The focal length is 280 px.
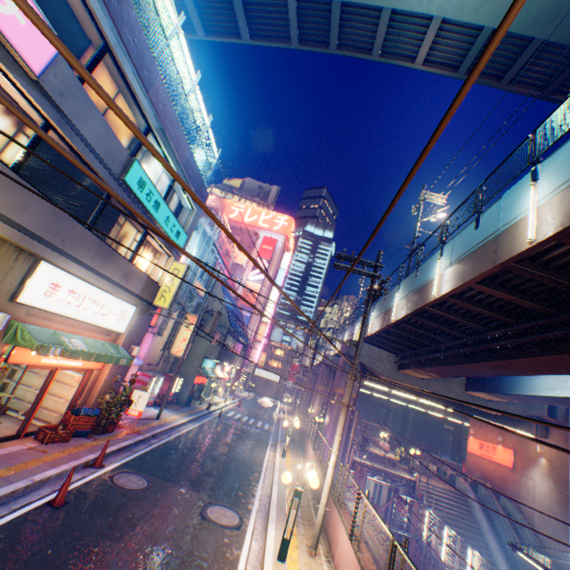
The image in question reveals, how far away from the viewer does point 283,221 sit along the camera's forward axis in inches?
2114

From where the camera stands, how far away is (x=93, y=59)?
7820mm

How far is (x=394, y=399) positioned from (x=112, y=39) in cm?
4130

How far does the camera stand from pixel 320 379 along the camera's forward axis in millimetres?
37156

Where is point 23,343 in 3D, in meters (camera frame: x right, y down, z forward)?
(-6.97, 1.56, 7.60)

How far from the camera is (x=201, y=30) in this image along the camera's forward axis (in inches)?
778

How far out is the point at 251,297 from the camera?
48062 millimetres

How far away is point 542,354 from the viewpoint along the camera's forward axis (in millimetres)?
10203

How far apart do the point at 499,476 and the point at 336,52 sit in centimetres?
3780

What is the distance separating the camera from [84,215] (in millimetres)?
9547

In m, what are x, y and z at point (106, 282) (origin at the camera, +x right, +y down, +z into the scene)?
(-6.60, -0.08, 10.54)

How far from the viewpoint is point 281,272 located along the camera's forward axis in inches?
2063

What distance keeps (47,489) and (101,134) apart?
32.7 ft

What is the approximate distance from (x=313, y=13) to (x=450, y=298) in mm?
18363

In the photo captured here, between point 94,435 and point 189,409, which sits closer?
point 94,435

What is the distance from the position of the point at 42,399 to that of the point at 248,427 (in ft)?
57.5

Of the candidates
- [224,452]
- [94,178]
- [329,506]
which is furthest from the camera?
[224,452]

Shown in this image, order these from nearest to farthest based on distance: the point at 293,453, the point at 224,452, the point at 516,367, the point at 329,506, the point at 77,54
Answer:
the point at 77,54 < the point at 329,506 < the point at 516,367 < the point at 224,452 < the point at 293,453

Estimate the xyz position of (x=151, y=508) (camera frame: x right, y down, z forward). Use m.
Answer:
(-3.85, 6.45, 8.24)

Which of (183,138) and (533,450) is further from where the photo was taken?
(533,450)

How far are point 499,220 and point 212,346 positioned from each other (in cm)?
2235

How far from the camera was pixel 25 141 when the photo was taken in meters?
7.18

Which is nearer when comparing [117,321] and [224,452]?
[117,321]
